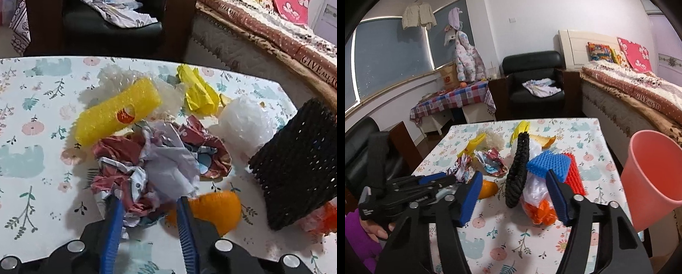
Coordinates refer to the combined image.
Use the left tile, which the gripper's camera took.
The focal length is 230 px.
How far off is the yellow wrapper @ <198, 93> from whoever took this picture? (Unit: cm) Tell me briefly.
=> Close to 28.1 cm.
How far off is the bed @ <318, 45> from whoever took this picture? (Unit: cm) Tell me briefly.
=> Close to 78.6 cm.
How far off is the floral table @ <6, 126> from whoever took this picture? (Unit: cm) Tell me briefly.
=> Close to 18.7 cm.
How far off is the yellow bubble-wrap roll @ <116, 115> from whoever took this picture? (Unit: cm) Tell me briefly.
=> Close to 18.6 cm.
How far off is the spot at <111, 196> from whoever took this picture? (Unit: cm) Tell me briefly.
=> Close to 12.9 cm.
